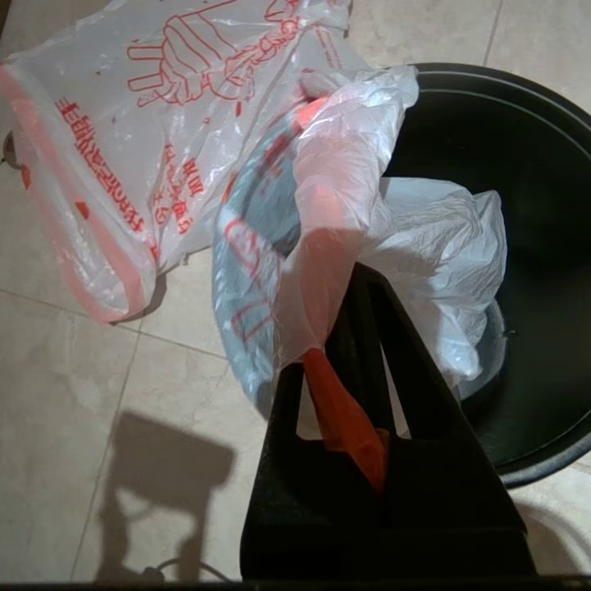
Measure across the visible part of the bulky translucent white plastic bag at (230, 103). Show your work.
Actual size ≈ 40.9 cm
Opposite edges: (36, 203), (346, 44)
Size in pixels = √((346 − 36)² + (203 − 44)²) = 348 px
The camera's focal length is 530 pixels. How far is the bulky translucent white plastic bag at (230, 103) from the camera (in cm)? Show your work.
Distance = focal length × actual size ÷ size in pixels = 530 × 40.9 ÷ 348 = 62.3 cm
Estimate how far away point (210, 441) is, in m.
0.601
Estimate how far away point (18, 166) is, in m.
0.657
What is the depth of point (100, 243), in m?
0.600
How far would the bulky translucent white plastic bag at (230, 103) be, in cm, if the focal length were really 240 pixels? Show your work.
Distance = focal length × actual size ÷ size in pixels = 240 × 40.9 ÷ 348 = 28.2 cm
